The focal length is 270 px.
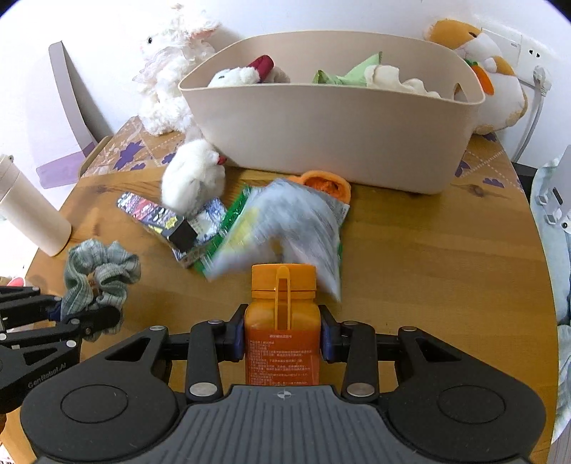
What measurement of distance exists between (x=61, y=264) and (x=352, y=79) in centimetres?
43.7

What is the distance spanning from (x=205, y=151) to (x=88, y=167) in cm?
38.2

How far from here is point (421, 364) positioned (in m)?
0.063

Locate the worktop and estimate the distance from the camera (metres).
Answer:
(446,268), 0.195 metres

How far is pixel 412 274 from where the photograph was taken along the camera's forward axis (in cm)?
19.9

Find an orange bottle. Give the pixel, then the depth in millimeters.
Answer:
(282, 314), 111 millimeters

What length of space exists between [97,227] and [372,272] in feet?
1.166

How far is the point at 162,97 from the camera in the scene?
0.310 metres

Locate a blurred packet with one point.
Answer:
(286, 228)

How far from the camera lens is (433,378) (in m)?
0.056

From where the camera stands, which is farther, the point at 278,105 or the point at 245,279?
the point at 245,279

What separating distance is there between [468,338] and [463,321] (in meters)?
0.015

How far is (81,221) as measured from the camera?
12.73 inches

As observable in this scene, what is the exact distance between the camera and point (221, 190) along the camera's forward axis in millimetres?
260

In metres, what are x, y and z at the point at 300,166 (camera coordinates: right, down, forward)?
(0.011, -0.077, 0.237)

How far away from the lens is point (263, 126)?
8.01 inches

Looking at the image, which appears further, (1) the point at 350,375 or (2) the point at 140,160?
(2) the point at 140,160

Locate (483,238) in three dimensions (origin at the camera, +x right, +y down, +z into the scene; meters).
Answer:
(0.184, -0.010, 0.201)

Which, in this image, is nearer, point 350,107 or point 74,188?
point 350,107

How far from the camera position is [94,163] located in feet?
1.359
